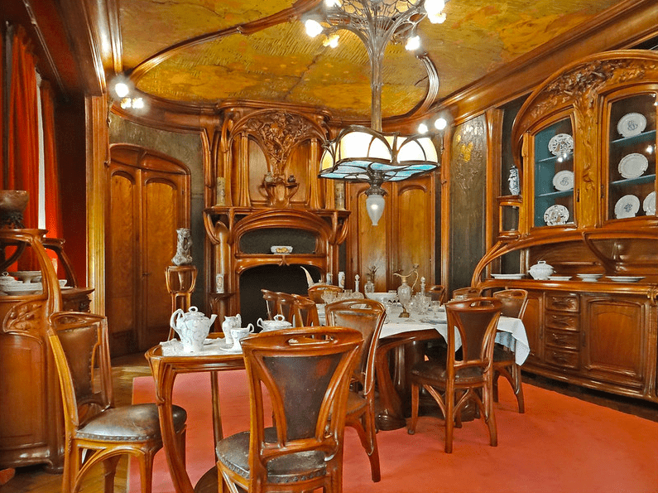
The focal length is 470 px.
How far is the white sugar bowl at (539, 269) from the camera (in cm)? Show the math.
Edges: (528, 270), (553, 270)
Actual span ≈ 25.8 cm
Span in pixels = 553 − 528 = 25 px
Distance = focal length × actual span / span in pixels = 470 × 25.8 / 25 = 485.0 cm
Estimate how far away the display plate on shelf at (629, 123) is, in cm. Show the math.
Edges: (616, 125), (646, 125)
Actual span ≈ 26.4 cm
Span in pixels = 646 − 616 = 30 px
Distance = focal length × actual span / span in pixels = 470 × 26.4 / 30 = 413.6 cm
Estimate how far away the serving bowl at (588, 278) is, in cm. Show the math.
Edges: (577, 276), (602, 276)
Actual span ≈ 23.7 cm
Span in pixels = 602 − 577 = 25 px
Distance = focal length × actual span / span in pixels = 470 × 23.7 / 25 = 445.6 cm
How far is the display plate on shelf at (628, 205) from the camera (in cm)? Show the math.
Edges: (614, 206), (639, 206)
Actual span ≈ 22.7 cm
Span in pixels = 639 − 614 = 25 px
Distance = focal length × actual span / span in pixels = 470 × 22.7 / 25 = 426.8 cm
